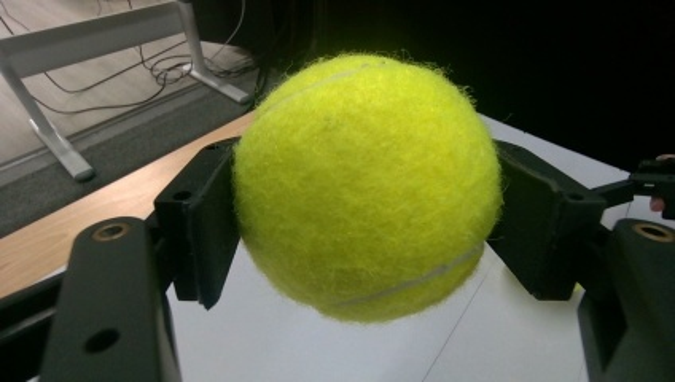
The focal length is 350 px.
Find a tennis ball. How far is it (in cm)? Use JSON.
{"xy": [366, 167], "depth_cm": 5.6}
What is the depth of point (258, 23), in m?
1.744
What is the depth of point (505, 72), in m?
1.037
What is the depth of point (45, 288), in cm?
6.5
